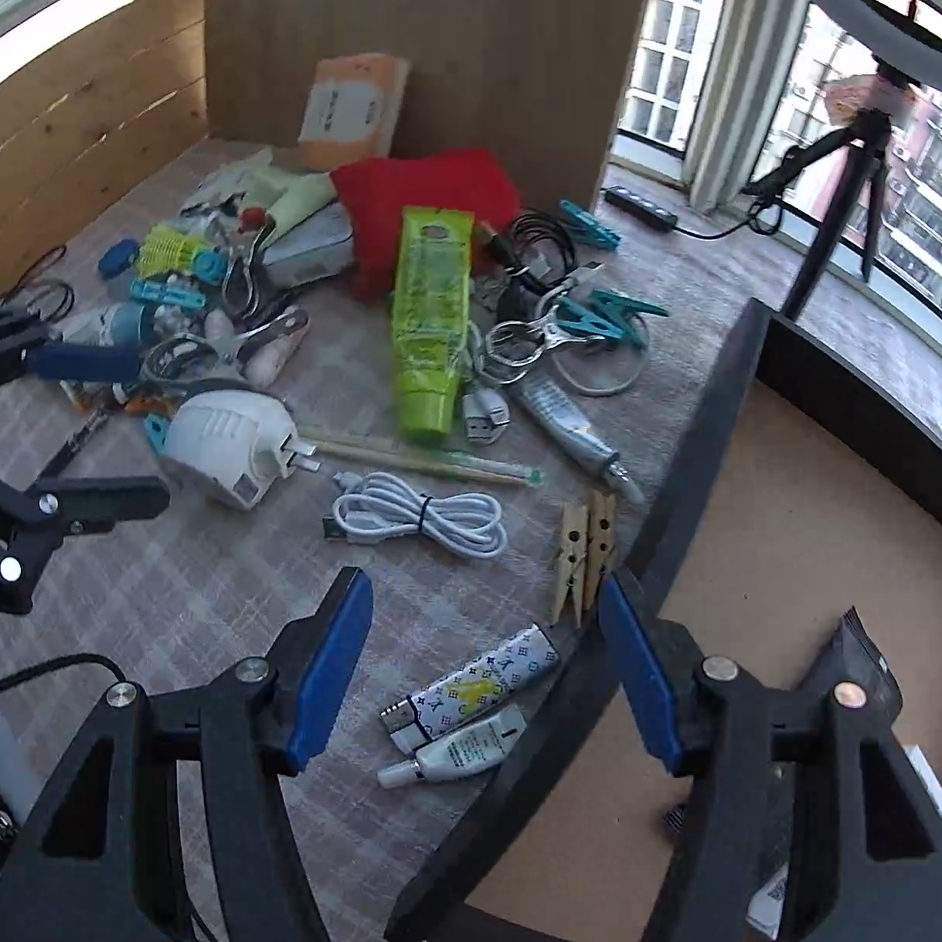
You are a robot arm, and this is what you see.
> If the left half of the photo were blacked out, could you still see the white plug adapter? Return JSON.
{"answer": "no"}
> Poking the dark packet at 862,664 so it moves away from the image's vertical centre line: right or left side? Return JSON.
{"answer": "left"}
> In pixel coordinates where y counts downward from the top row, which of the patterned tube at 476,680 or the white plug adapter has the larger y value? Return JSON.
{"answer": "the patterned tube"}
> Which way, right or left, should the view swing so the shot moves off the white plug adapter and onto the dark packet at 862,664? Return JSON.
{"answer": "right"}
